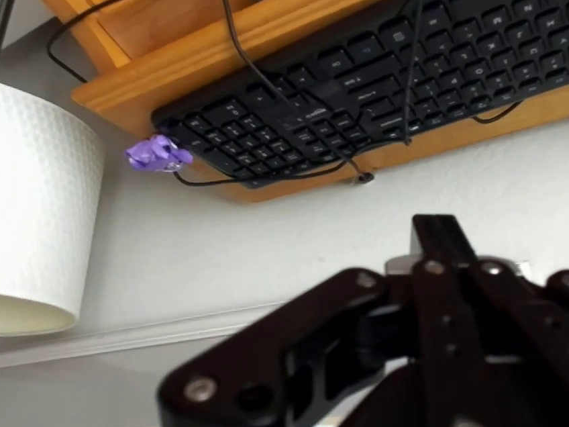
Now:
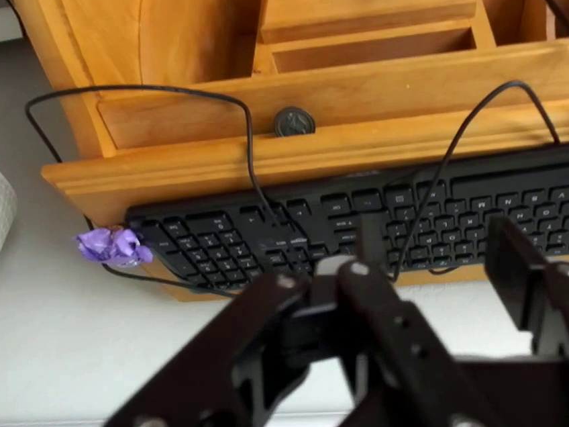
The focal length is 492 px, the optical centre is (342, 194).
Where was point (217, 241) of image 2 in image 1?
[242, 129]
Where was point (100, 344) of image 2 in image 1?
[198, 252]
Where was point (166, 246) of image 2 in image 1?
[199, 144]
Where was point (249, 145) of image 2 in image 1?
[228, 18]
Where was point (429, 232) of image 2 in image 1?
[450, 70]
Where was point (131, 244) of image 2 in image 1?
[165, 147]
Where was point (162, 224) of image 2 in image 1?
[185, 122]
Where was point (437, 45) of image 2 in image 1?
out of view
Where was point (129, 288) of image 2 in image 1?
[212, 200]
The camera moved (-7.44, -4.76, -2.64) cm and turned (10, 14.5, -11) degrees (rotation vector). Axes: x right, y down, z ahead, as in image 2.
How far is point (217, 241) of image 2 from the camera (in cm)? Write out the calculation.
In image 1: (242, 129)
Lens distortion: small
Without the rotation = (242, 129) rotated by (-10, -14.5, 11) degrees = (112, 182)
Disparity in x = 112 - 217 = -105 px
Pixels from centre = 112 - 342 = -230 px
Depth = (focal length * move right - pixels from centre * move ahead) / disparity = (492 * (-7.44) - (-230) * (-2.64)) / (-105) = (-3660.48 - 607.2) / (-105) = -4267.68 / (-105) = 40.6 cm
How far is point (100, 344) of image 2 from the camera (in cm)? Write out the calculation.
In image 1: (198, 252)
Lens distortion: small
Without the rotation = (198, 252) rotated by (-10, -14.5, 11) degrees = (22, 308)
Disparity in x = 22 - 100 = -78 px
Pixels from centre = 22 - 342 = -320 px
Depth = (focal length * move right - pixels from centre * move ahead) / disparity = (492 * (-7.44) - (-320) * (-2.64)) / (-78) = (-3660.48 - 844.8) / (-78) = -4505.28 / (-78) = 57.8 cm
